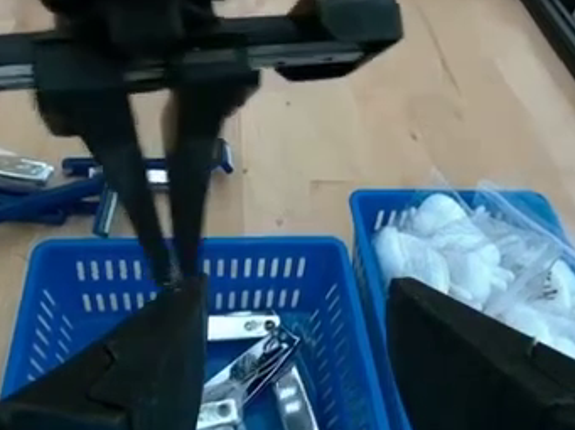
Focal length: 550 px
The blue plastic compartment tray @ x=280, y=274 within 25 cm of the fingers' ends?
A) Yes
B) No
A
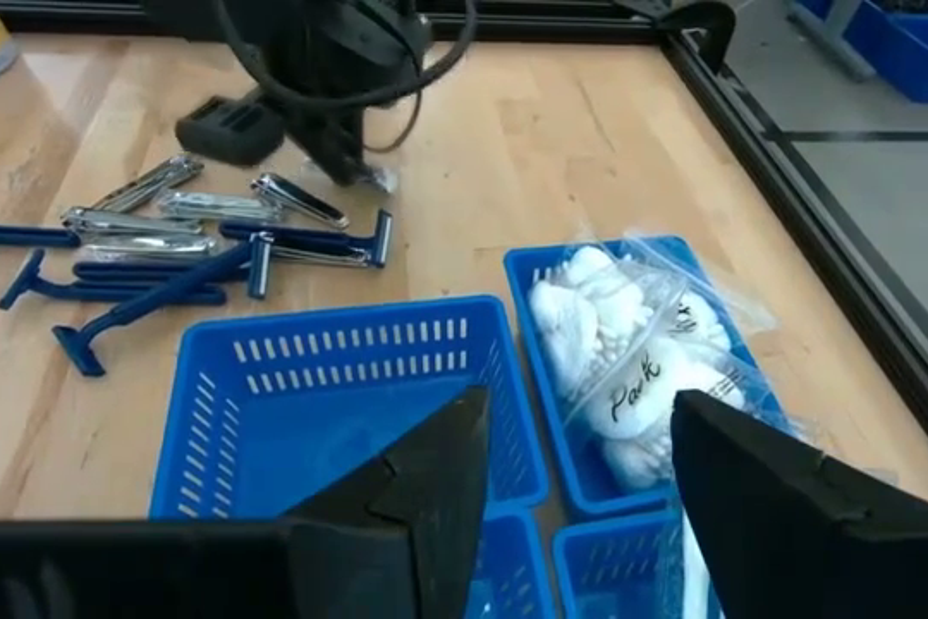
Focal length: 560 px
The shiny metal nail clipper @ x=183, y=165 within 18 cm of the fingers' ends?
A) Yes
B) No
B
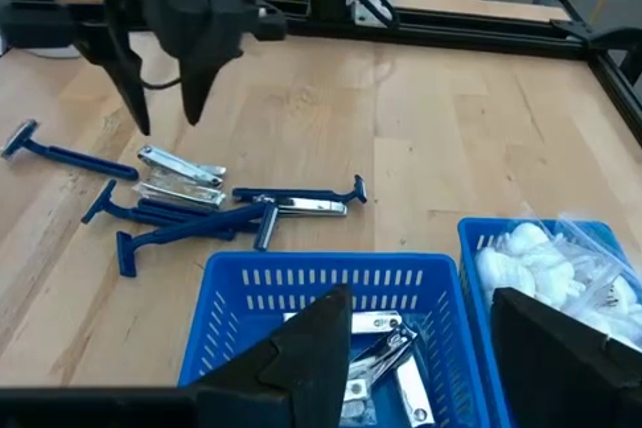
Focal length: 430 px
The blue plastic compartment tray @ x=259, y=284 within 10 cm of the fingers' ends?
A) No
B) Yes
A
